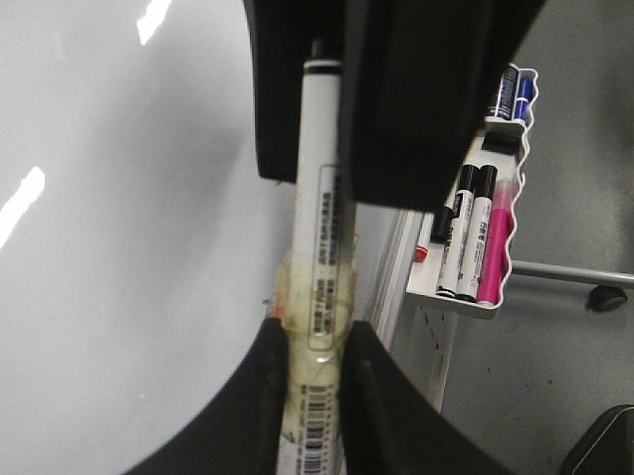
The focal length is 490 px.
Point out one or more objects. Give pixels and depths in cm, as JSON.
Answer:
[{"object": "marker", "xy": [319, 228], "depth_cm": 10.4}, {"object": "white holder", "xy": [424, 277], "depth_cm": 42.0}]

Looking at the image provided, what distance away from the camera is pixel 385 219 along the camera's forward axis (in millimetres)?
274

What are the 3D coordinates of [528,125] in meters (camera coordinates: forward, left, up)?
(0.468, -0.202, 0.107)

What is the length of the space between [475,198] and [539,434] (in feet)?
2.325

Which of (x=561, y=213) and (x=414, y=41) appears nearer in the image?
(x=414, y=41)

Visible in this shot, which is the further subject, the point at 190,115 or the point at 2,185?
the point at 190,115

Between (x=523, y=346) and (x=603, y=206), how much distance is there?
345mm

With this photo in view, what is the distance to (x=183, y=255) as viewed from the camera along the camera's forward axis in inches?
7.42

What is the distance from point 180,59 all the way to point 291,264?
0.136 meters

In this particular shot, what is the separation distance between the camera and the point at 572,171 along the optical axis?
1.087 metres

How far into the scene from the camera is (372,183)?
86 mm

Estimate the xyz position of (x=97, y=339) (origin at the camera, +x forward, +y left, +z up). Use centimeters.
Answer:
(16.3, 7.2, -3.3)

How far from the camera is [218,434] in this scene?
0.070 meters

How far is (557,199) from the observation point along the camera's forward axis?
107.4 cm

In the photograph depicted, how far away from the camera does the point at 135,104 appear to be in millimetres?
190

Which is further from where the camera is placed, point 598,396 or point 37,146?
point 598,396

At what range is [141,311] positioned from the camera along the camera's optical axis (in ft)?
0.573

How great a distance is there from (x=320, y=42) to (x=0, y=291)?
0.396 feet
